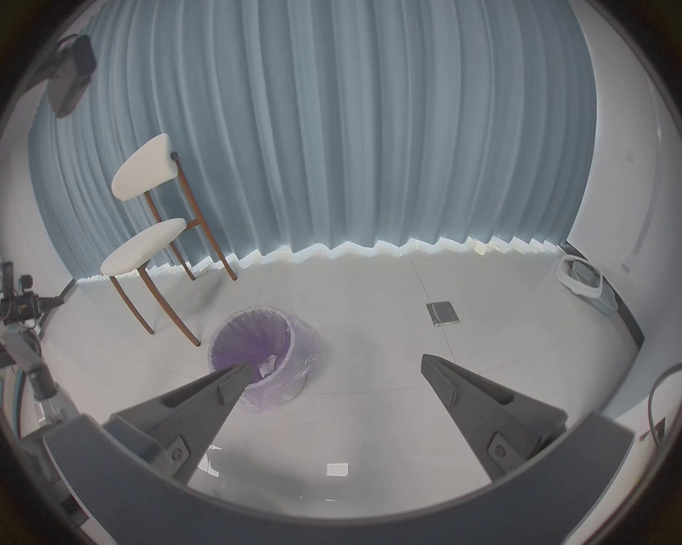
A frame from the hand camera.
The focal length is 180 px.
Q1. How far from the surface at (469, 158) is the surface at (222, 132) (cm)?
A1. 113.1 cm.

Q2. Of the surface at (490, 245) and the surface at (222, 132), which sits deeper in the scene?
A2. The surface at (490, 245).

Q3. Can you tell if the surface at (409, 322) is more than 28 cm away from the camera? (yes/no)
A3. Yes.

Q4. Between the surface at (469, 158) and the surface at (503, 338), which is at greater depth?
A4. The surface at (469, 158).

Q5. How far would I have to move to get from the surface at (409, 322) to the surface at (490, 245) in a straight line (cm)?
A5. 93.5 cm.

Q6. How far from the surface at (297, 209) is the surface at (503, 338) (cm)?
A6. 111.8 cm.

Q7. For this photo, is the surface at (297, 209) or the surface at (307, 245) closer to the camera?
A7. The surface at (297, 209).

